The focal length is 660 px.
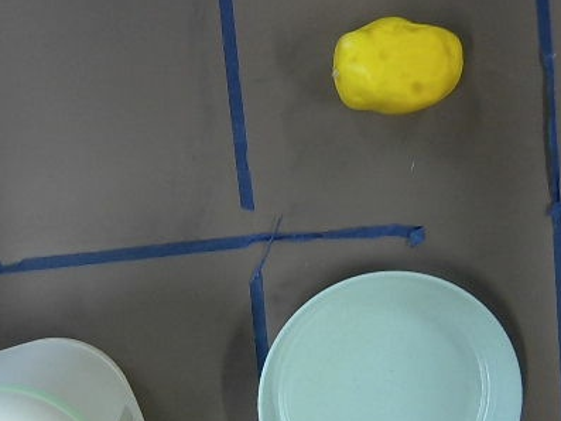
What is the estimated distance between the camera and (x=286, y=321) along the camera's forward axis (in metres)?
0.508

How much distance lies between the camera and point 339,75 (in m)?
0.463

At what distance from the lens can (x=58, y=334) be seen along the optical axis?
49.5cm

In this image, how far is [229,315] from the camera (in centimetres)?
50.4

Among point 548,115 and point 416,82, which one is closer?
point 416,82

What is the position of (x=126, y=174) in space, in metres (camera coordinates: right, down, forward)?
(-0.116, -0.027, 0.492)

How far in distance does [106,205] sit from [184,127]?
0.273ft

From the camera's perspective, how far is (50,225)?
1.608 feet

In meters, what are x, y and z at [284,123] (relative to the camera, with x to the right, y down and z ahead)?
(0.003, -0.065, 0.499)

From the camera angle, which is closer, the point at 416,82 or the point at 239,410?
the point at 416,82

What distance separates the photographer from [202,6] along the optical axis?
0.490 meters

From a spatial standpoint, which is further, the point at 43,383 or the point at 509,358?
the point at 509,358

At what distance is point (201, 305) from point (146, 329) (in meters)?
0.046

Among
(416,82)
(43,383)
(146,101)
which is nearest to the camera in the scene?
(43,383)

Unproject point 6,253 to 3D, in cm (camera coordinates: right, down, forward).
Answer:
(-20.8, 3.3, 48.9)

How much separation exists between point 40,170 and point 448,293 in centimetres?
32.0

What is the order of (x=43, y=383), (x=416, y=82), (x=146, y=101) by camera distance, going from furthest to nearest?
1. (x=146, y=101)
2. (x=416, y=82)
3. (x=43, y=383)

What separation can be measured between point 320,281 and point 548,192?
0.189 m

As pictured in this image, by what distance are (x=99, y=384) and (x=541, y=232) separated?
0.348 meters

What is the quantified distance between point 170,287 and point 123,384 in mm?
81

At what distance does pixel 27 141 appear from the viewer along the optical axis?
48.6 cm

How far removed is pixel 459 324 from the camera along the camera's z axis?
503mm

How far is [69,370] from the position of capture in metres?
0.403
